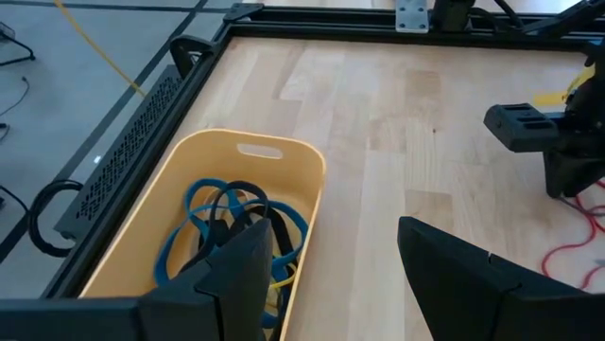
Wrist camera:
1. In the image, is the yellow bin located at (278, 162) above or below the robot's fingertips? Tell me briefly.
The yellow bin located at (278, 162) appears above the robot's fingertips in the image.
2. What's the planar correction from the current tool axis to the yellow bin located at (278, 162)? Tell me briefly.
The gripper should go 0.037 m left and 0.037 m down.
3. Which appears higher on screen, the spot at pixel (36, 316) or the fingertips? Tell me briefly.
The fingertips are higher in the picture.
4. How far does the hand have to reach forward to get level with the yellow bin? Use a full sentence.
The fingertips would draw level with the yellow bin after a forward move of 0.191 m.
